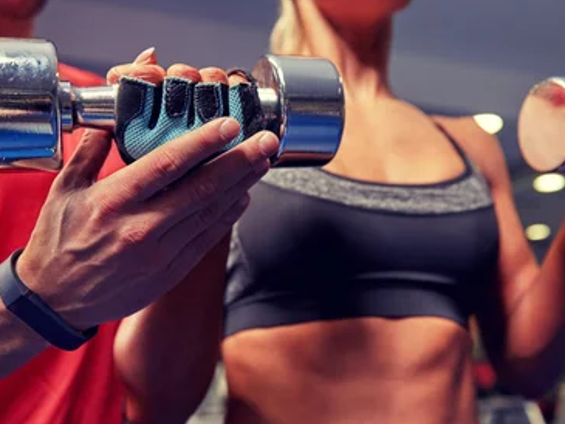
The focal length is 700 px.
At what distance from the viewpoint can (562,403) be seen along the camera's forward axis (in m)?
3.55

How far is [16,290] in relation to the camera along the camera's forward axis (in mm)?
363

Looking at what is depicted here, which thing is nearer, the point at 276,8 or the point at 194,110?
the point at 194,110

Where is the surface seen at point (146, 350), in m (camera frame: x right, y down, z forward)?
(-0.10, 0.10, 0.54)

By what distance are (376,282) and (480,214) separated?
4.8 inches

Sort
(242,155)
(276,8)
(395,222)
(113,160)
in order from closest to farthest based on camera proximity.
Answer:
(242,155) < (113,160) < (395,222) < (276,8)

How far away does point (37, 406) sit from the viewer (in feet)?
1.83

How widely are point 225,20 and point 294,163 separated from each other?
0.68 feet

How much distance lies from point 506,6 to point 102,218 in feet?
1.93

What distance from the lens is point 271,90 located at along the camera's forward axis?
0.40m

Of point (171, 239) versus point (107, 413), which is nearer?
point (171, 239)

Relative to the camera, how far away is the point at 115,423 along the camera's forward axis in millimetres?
612

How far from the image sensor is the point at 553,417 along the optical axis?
3.53 metres

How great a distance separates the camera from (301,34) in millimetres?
681

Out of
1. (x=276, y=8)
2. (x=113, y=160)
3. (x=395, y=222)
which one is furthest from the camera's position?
(x=276, y=8)

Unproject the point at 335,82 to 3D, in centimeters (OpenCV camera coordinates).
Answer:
(3, -8, 41)

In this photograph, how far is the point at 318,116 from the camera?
402 mm

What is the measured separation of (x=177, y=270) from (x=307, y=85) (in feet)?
0.41

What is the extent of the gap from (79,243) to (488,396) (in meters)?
2.39

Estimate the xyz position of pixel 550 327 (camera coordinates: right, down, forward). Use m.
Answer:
(0.24, 0.10, 0.62)

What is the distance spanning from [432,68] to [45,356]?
0.45 metres

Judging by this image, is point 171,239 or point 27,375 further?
point 27,375

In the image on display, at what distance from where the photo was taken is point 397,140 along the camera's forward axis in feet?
2.16
